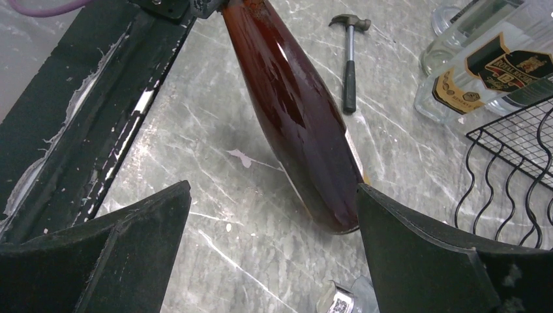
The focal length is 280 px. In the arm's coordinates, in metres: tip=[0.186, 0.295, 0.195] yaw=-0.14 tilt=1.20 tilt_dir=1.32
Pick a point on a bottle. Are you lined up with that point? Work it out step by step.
Bottle: at (306, 133)
Spot straight below the gripper: (235, 220)
Gap right in the picture ≈ 0.043 m
Gap up in the picture ≈ 0.062 m
Picture right, in the arm's axes = (cos(yaw), sin(yaw)) = (cos(-0.14), sin(-0.14)) = (0.990, -0.140)
Picture up, in the arm's axes = (-sin(yaw), cos(yaw)) = (0.140, 0.990)
Move = gap right × picture right + gap up × picture up = 0.043 × (0.990, -0.140) + 0.062 × (0.140, 0.990) = (0.051, 0.055) m
Target = tip + move = (0.186, 0.295) + (0.051, 0.055) = (0.237, 0.350) m
Distance to move = √(0.051² + 0.055²) = 0.075 m
Lined up (within 0.02 m)? 0.075 ≥ 0.02, so no
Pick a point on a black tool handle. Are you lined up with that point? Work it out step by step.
Black tool handle: at (348, 99)
Spot straight below the gripper: (235, 220)
Gap right in the picture ≈ 0.148 m
Gap up in the picture ≈ 0.168 m
Picture right, in the arm's axes = (cos(yaw), sin(yaw)) = (cos(-0.14), sin(-0.14)) = (0.990, -0.140)
Picture up, in the arm's axes = (-sin(yaw), cos(yaw)) = (0.140, 0.990)
Move = gap right × picture right + gap up × picture up = 0.148 × (0.990, -0.140) + 0.168 × (0.140, 0.990) = (0.170, 0.146) m
Target = tip + move = (0.186, 0.295) + (0.170, 0.146) = (0.356, 0.441) m
Distance to move = √(0.170² + 0.146²) = 0.224 m
Lined up (within 0.02 m)? 0.224 ≥ 0.02, so no
